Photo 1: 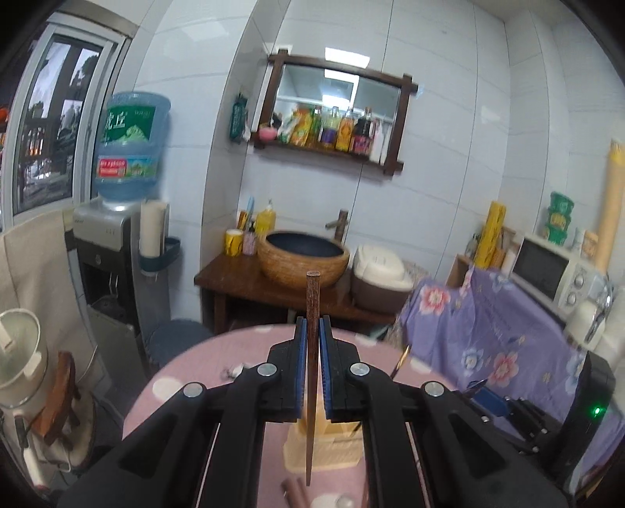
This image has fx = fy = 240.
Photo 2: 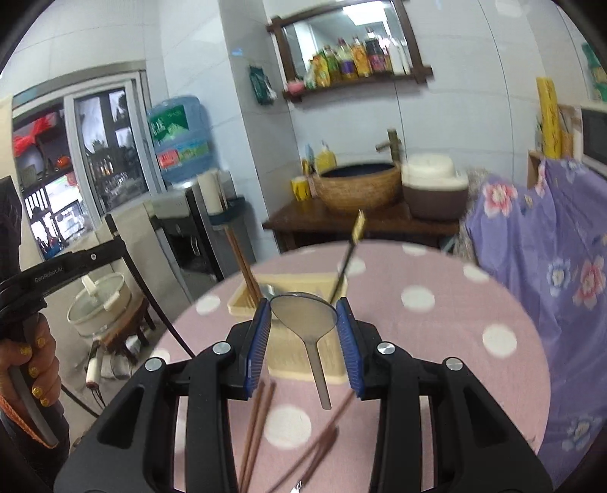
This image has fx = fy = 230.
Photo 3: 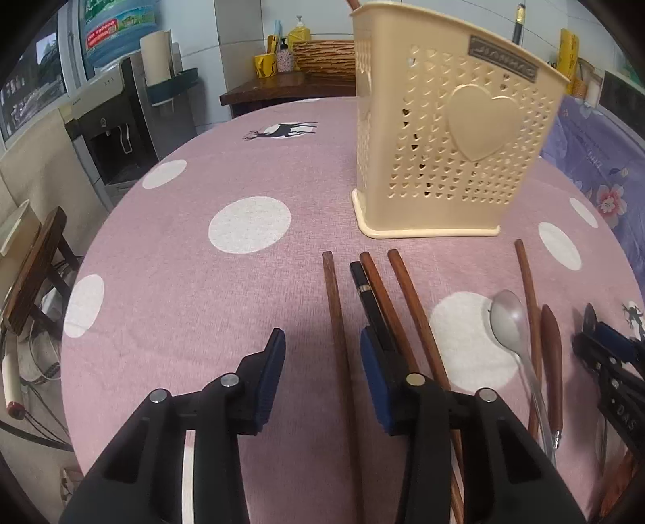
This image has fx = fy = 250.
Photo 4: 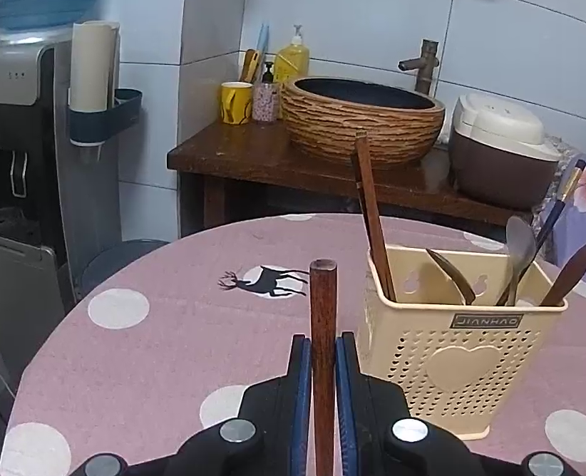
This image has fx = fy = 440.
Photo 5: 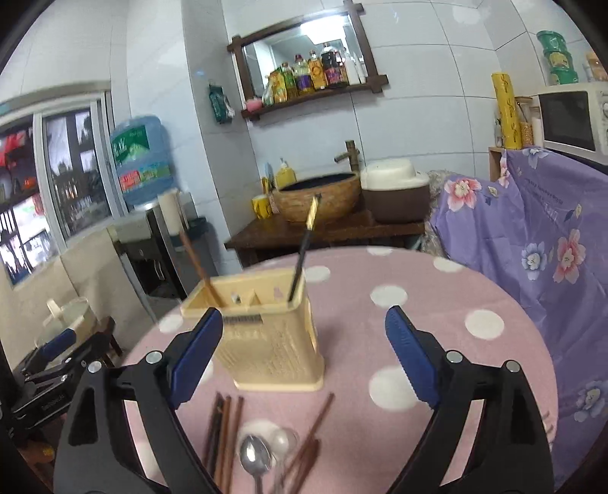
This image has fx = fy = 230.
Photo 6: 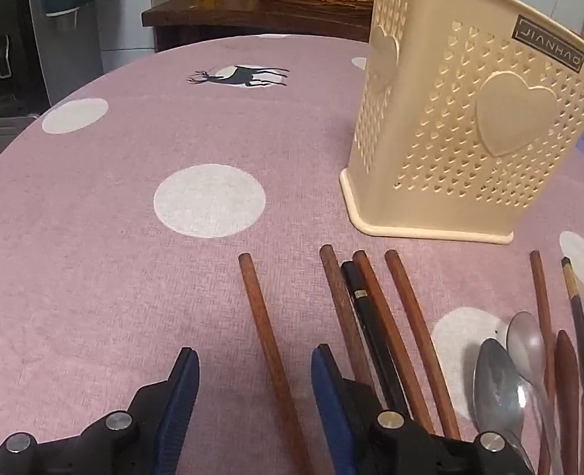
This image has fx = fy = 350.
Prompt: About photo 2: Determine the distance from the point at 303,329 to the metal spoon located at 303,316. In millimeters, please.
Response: Approximately 8 mm

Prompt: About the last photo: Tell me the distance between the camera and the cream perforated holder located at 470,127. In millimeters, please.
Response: Approximately 156 mm

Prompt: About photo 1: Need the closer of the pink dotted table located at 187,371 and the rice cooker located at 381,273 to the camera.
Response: The pink dotted table

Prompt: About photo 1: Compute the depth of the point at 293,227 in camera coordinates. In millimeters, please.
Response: Approximately 1252 mm

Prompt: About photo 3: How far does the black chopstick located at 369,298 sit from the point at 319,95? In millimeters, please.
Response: Approximately 678 mm

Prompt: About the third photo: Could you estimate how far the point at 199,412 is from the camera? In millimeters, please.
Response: Approximately 54 mm

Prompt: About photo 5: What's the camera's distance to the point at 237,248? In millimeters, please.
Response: Approximately 966 mm

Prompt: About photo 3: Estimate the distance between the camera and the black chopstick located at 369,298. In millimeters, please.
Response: Approximately 144 mm

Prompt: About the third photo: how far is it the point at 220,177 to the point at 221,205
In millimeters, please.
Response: Approximately 58 mm

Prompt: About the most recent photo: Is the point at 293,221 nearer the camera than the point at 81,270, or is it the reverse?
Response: The point at 81,270

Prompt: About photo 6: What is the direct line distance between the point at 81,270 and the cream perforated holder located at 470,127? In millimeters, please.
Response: Approximately 222 mm

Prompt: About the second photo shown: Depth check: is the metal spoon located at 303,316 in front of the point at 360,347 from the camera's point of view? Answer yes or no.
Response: No

